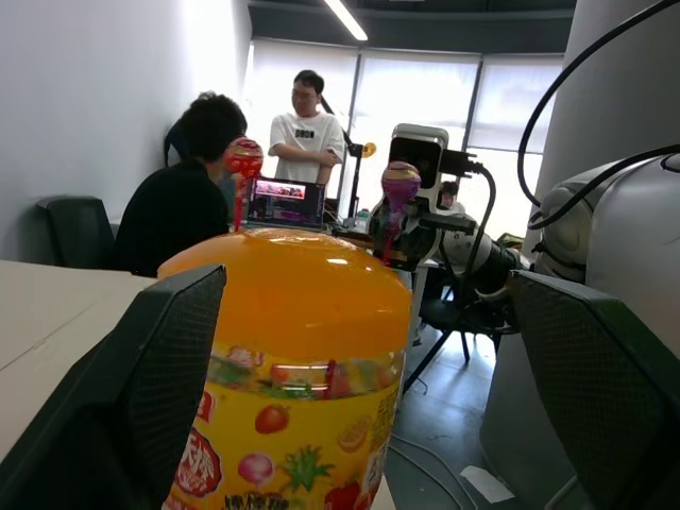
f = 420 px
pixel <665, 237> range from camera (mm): 217
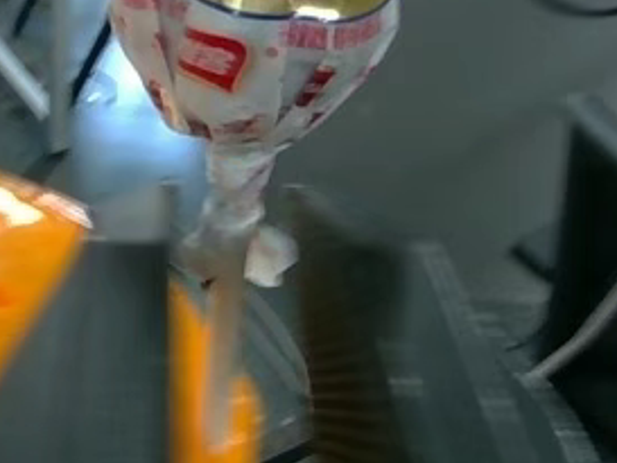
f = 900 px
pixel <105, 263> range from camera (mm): 79
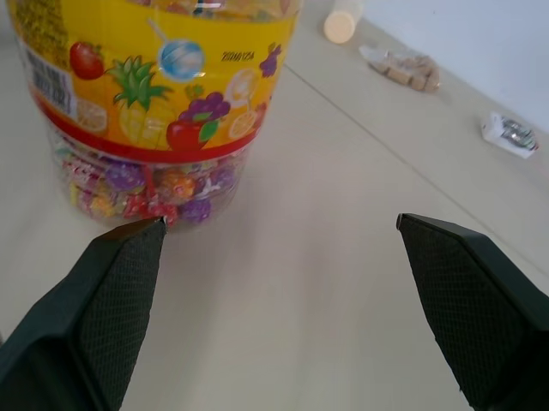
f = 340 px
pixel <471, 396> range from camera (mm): 68
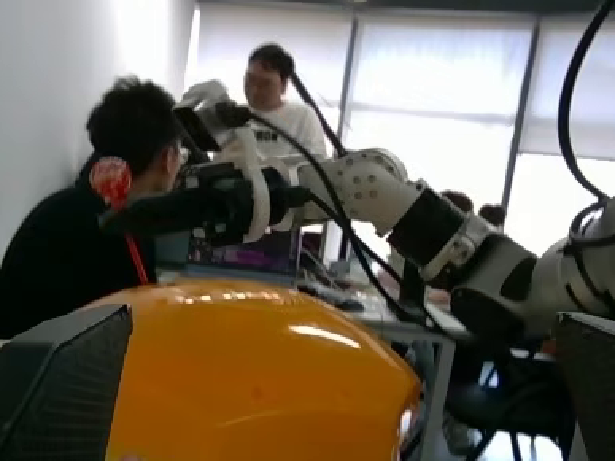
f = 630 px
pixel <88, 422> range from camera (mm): 78
